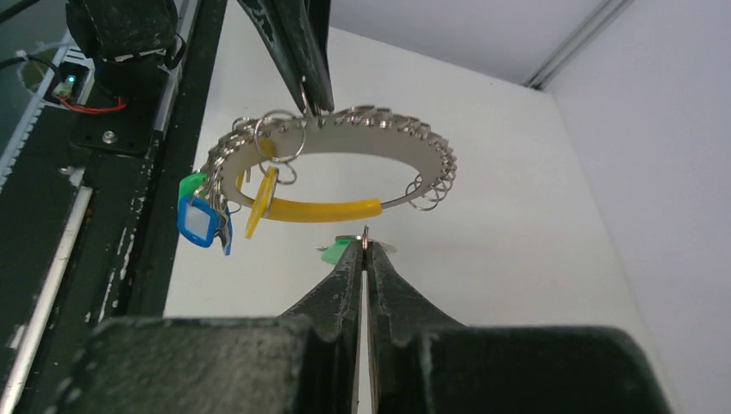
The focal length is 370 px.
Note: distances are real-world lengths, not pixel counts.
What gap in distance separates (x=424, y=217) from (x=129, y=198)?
36.3 centimetres

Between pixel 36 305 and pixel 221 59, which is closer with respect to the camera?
pixel 36 305

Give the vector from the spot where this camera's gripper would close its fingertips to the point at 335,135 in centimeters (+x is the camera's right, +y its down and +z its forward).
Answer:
(-1.3, -5.0, 2.1)

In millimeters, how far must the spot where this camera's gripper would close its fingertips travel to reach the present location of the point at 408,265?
343

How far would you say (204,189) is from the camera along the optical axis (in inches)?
7.31

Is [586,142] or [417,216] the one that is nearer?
[417,216]

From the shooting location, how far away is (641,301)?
2.001ft

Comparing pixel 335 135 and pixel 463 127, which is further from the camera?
pixel 463 127

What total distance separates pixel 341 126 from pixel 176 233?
1.017 feet

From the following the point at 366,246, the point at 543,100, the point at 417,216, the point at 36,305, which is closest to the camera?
the point at 366,246

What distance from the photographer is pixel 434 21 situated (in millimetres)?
741

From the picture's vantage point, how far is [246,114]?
502 millimetres

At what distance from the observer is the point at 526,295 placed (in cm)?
53.4

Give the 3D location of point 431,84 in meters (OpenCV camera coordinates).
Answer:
(0.117, -0.228, 0.691)

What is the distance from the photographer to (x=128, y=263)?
0.36 m

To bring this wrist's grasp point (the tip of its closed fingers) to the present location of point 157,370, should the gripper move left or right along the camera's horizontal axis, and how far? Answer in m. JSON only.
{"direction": "left", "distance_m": 0.016}

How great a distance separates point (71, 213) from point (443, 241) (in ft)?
1.42

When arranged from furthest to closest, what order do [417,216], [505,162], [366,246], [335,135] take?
[505,162]
[417,216]
[335,135]
[366,246]

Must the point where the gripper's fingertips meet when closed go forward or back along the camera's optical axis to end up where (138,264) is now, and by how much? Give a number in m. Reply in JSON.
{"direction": "forward", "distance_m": 0.221}

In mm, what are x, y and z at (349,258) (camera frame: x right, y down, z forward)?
(-6, 17, 121)

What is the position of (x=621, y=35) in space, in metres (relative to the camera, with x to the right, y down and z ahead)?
(0.484, -0.328, 0.702)

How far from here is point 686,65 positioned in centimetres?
59.2

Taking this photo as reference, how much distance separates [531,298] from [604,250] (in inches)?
8.78

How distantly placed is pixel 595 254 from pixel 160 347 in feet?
2.40

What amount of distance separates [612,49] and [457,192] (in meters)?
0.46

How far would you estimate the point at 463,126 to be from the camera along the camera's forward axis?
66.6 centimetres

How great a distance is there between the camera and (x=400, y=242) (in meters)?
0.49
